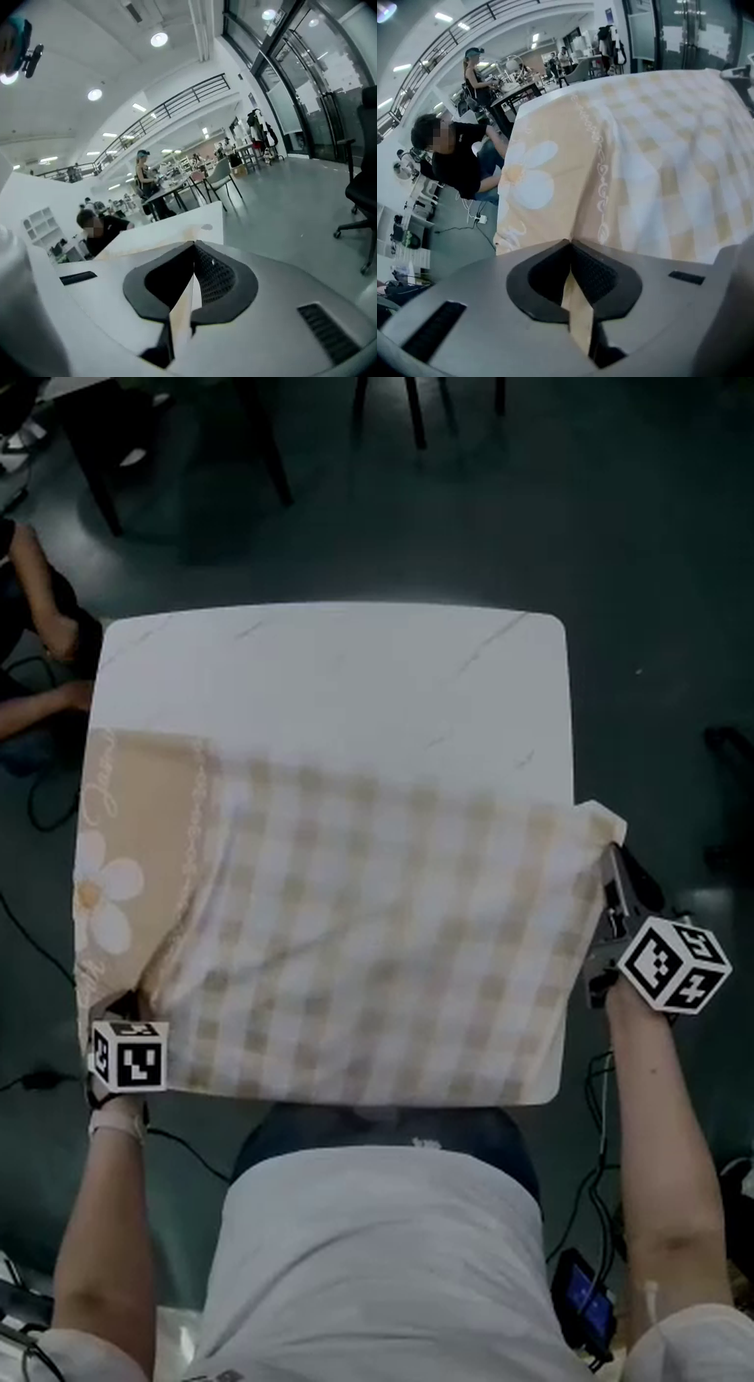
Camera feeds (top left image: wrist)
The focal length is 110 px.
Along the camera's viewing axis, the point at (x=259, y=183) is 2.15 m out.
For the white table located at (x=166, y=228) versus the point at (x=236, y=163), the deeper object is the point at (x=236, y=163).
The camera sees the point at (x=180, y=219) at a depth of 0.47 m.
The camera's distance to the point at (x=293, y=150) is greater than its distance to the point at (x=216, y=175) by 0.81 m.
The point at (x=216, y=175) lies at a distance from the white table located at (x=166, y=228) of about 1.37 m.
Seen from the camera, the point at (x=228, y=198) lies at a depth of 2.24 m.
The scene depth at the point at (x=239, y=88) is 2.89 m.
